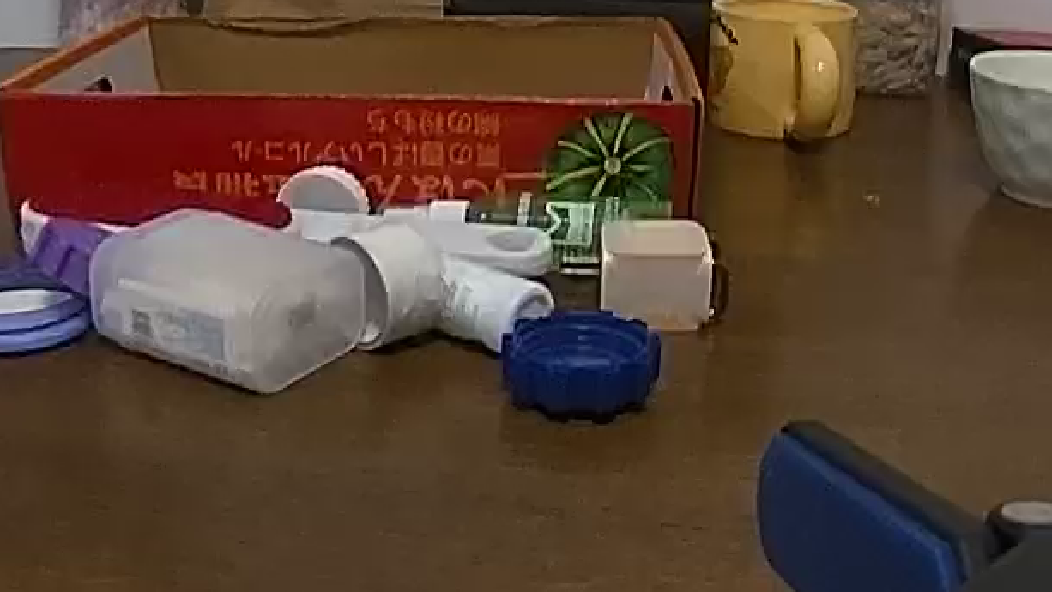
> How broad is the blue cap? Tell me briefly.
A gripper closing on the blue cap needs an opening of about 5.5 centimeters.
